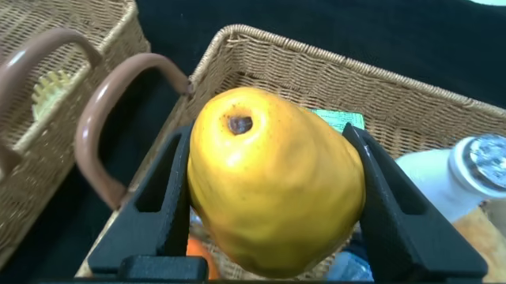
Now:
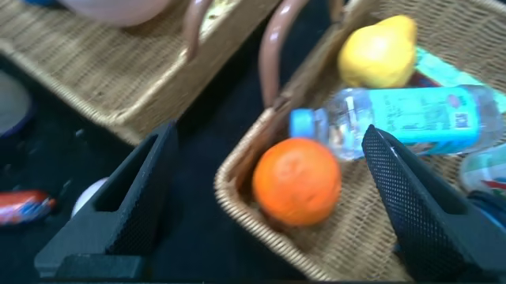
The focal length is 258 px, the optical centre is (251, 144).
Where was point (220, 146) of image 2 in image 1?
[88, 250]
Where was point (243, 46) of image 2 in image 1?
[106, 124]
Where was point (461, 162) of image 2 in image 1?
hidden
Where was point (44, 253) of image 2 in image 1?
on the gripper
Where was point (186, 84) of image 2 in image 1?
[25, 190]
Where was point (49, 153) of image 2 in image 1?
out of view
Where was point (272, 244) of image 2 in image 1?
out of view
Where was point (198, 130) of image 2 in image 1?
[58, 237]
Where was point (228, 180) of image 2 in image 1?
out of view
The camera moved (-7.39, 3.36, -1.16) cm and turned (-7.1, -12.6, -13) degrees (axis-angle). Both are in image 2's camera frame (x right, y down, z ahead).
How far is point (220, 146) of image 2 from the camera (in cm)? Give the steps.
Match in image 1: (88, 250)
Lens distortion: small
Without the rotation = (88, 250) rotated by (7.1, 12.6, 13) degrees = (149, 178)
Disparity in x = 149 − 220 = -71 px
Pixels from centre = 149 − 251 = -102 px
Depth = (focal length × move right − pixels from centre × move ahead) ÷ disparity = (258 × (-7.39) − (-102) × (-1.16)) ÷ (-71) = (-1906.62 − 118.32) ÷ (-71) = -2024.94 ÷ (-71) = 28.5 cm
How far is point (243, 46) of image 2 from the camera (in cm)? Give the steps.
Match in image 1: (106, 124)
Lens distortion: small
Without the rotation = (106, 124) rotated by (7.1, 12.6, 13) degrees = (181, 71)
Disparity in x = 181 − 243 = -62 px
Pixels from centre = 181 − 251 = -70 px
Depth = (focal length × move right − pixels from centre × move ahead) ÷ disparity = (258 × (-7.39) − (-70) × (-1.16)) ÷ (-62) = (-1906.62 − 81.2) ÷ (-62) = -1987.82 ÷ (-62) = 32.1 cm
